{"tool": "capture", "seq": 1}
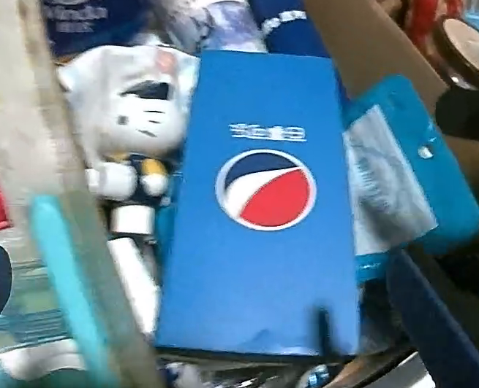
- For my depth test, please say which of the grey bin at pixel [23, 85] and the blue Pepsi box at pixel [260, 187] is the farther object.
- I'd go with the grey bin.
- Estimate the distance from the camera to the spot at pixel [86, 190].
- Depth: 0.170 m.
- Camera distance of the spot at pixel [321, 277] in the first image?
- The depth is 0.178 m.
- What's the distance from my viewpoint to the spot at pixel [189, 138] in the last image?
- Close to 0.211 m.
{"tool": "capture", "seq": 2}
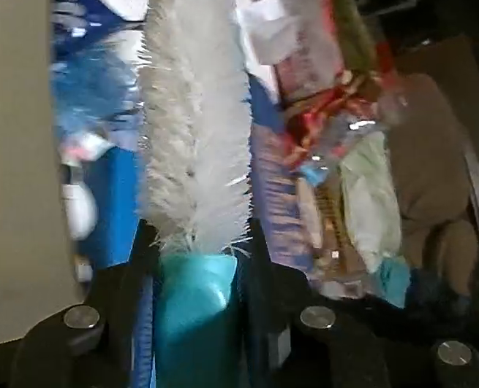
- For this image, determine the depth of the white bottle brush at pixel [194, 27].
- 0.122 m or so.
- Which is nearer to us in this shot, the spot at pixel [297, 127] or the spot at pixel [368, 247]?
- I'd say the spot at pixel [297, 127].
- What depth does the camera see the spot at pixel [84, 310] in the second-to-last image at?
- Looks like 0.192 m.
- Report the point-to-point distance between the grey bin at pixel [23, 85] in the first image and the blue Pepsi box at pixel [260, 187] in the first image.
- My estimate is 0.169 m.
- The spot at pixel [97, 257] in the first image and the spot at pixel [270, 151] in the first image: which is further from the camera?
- The farther one is the spot at pixel [270, 151] in the first image.
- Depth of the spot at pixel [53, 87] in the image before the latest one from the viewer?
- The camera is 0.188 m from the spot at pixel [53, 87] in the image before the latest one.
